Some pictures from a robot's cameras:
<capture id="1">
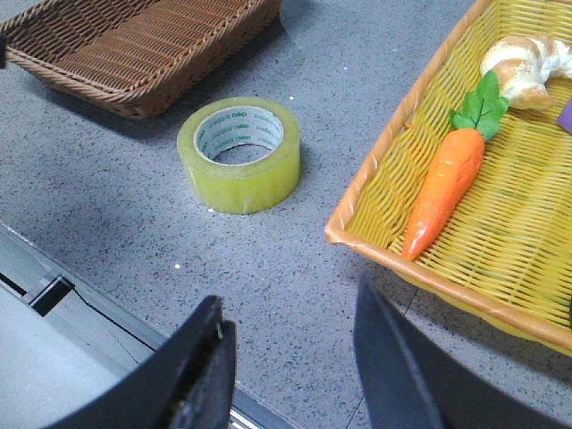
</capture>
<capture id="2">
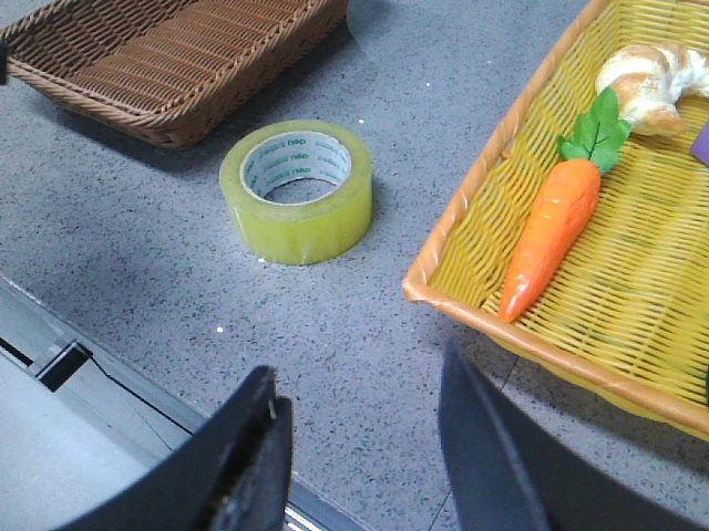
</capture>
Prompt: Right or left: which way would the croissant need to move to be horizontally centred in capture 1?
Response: left

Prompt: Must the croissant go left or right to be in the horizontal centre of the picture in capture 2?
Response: left

